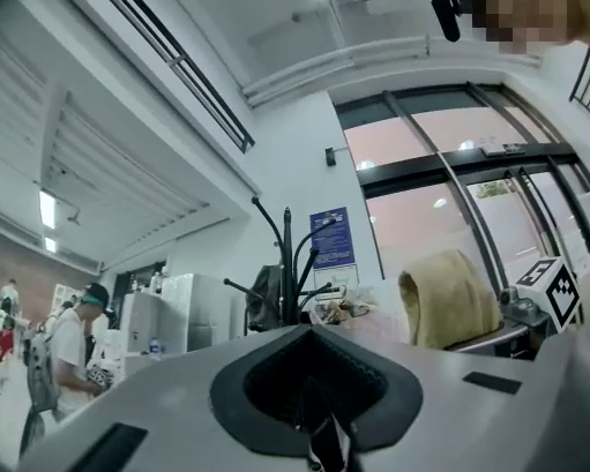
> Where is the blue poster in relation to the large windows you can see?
The blue poster is on the white wall next to the large windows, to their left.
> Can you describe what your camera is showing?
It shows a bright, high-ceilinged indoor space with large windows, a black coat rack, a tan cloth draped near a black-and-white marker cube, and people on the left, one wearing a cap and backpack.
> Depth reading at the garment near 452,298 (inches)? Round it.
5
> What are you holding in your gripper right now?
Nothing that can be seen.
